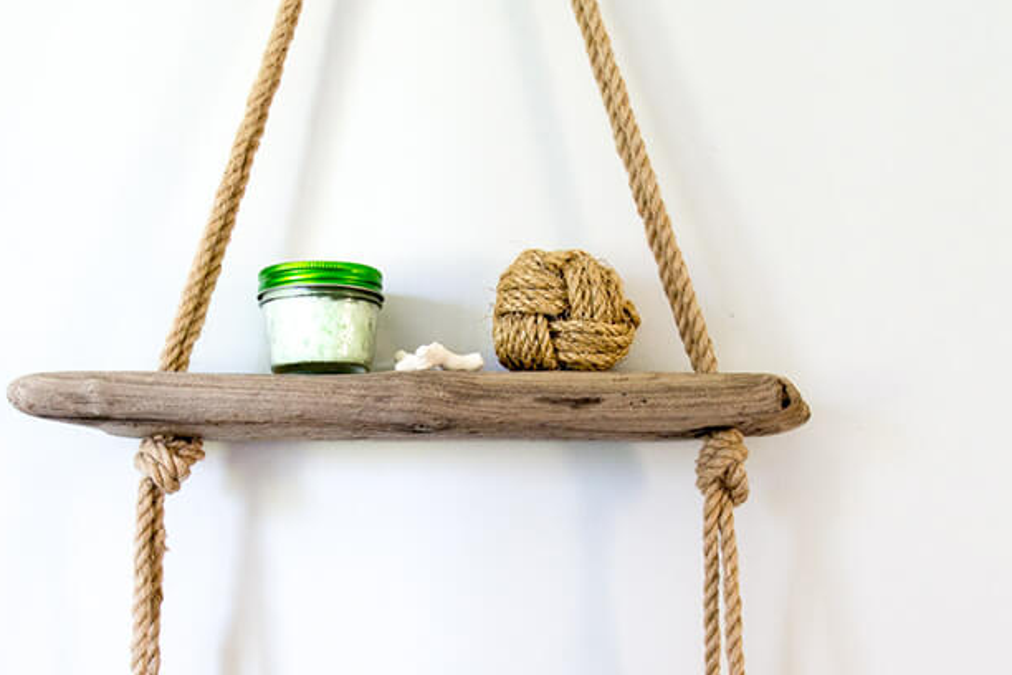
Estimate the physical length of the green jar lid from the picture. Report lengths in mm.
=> roughly 71 millimeters
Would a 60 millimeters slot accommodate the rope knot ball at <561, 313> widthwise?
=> no
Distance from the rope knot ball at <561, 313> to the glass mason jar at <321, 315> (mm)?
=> roughly 139 millimeters
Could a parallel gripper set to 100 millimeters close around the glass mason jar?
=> yes
